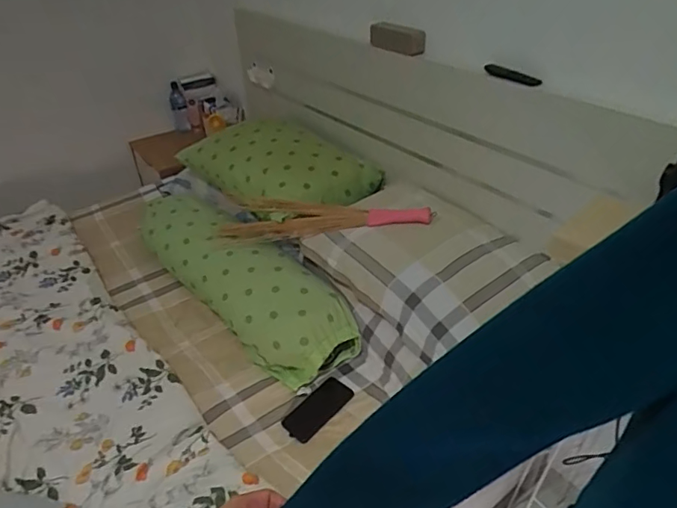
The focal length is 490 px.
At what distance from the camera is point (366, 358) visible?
1.179 m

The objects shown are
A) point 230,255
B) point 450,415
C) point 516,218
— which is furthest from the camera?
point 516,218

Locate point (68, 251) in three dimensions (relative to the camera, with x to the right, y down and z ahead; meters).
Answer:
(-0.865, -0.008, 1.578)

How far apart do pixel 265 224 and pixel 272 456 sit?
0.627m

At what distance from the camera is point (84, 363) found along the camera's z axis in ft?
3.925

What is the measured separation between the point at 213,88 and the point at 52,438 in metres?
1.619

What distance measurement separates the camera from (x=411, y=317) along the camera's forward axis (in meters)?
1.081

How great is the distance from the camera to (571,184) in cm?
152.6

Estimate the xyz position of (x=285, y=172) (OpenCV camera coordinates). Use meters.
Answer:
(-0.158, -0.240, 1.449)

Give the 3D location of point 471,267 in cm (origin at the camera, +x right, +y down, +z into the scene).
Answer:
(30.0, 2.9, 110.6)

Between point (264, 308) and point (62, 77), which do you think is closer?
point (62, 77)

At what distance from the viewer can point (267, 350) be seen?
118.6 cm

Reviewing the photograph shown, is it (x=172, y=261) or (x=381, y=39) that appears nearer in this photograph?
(x=381, y=39)

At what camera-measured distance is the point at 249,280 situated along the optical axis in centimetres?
127.1

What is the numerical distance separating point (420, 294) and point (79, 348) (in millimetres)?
872

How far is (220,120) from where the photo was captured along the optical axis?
7.181ft

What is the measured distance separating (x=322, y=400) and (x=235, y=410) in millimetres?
196

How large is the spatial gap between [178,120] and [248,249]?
4.165 feet

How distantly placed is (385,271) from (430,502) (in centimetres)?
70.2

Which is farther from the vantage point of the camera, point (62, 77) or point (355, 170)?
point (355, 170)

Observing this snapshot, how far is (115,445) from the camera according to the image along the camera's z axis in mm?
1010

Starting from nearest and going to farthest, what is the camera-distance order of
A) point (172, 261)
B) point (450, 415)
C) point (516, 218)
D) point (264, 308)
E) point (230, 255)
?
point (450, 415)
point (264, 308)
point (230, 255)
point (172, 261)
point (516, 218)

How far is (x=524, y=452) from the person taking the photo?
455mm
